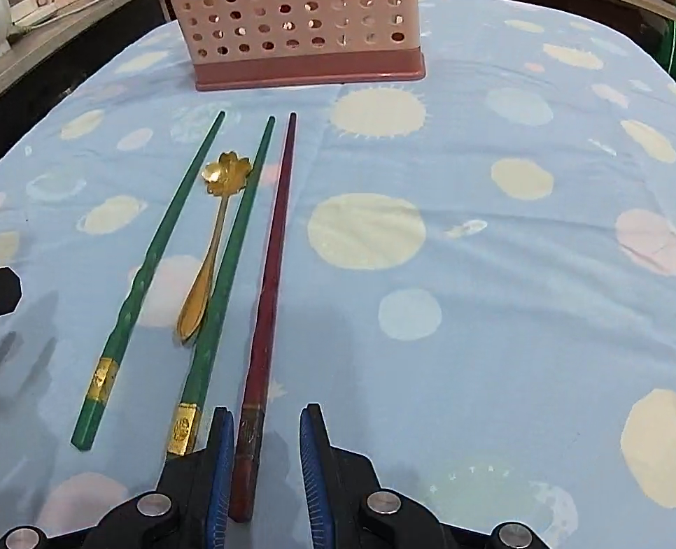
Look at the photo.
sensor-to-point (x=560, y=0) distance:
67.5 cm
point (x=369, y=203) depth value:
21.0 cm
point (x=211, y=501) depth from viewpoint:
7.5 cm
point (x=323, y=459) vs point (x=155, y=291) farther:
point (x=155, y=291)
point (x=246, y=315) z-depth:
17.2 cm
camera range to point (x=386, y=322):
16.5 cm
